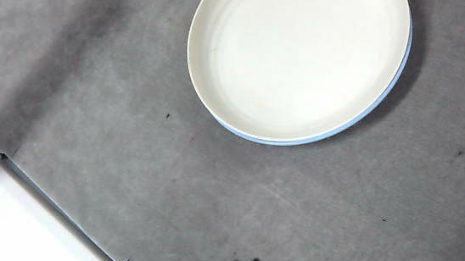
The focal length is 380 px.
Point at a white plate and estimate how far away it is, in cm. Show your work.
Location: (293, 58)
Opposite edges: (188, 61), (405, 61)
Size in the image = 405 - 188 = 217 px
Actual size ≈ 20.0 cm
Distance from the camera = focal length × actual size / size in the image = 380 × 20.0 / 217 = 35.0 cm
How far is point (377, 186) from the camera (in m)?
0.32
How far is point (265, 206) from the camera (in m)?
0.35
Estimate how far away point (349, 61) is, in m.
0.35
